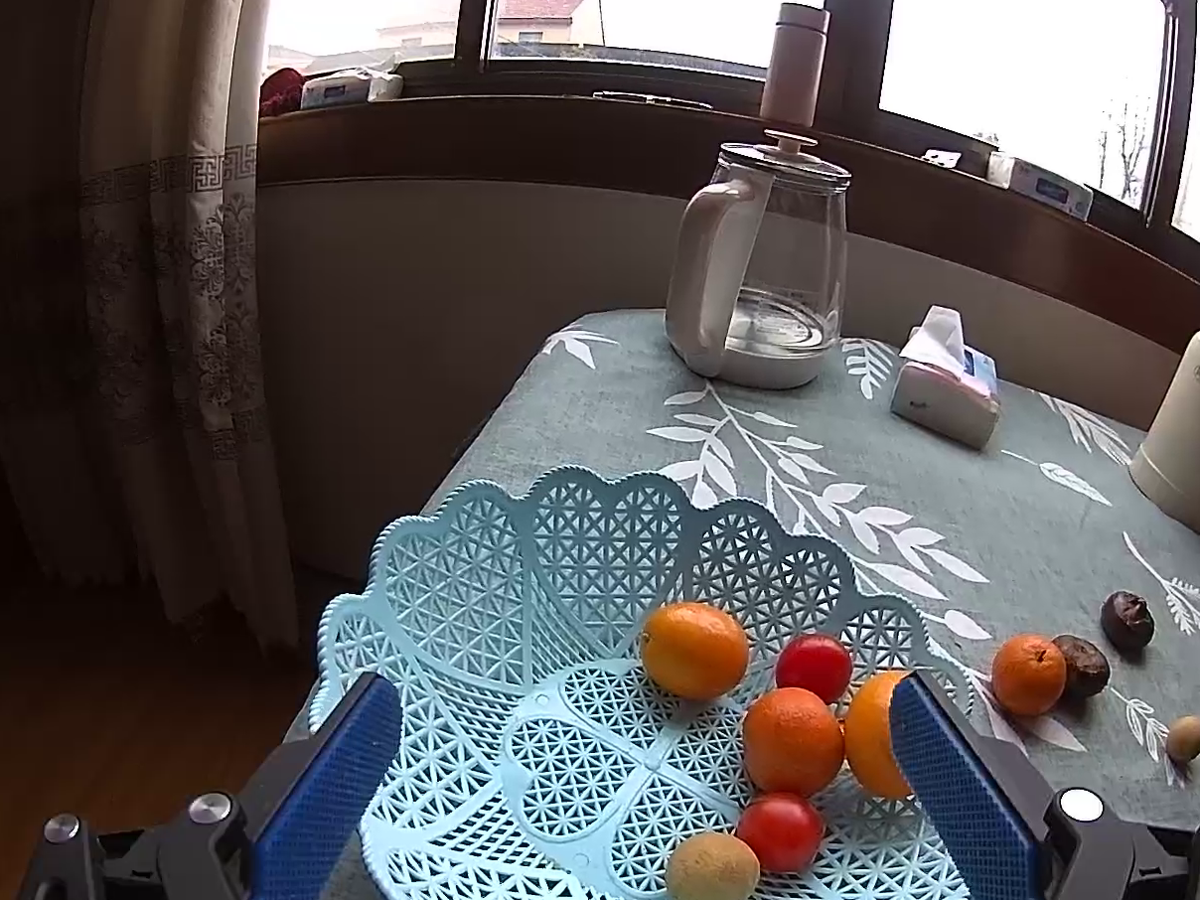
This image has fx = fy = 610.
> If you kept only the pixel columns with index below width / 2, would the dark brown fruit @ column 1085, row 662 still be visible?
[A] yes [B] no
[B] no
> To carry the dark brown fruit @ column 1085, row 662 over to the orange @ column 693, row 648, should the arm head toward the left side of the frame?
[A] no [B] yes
[B] yes
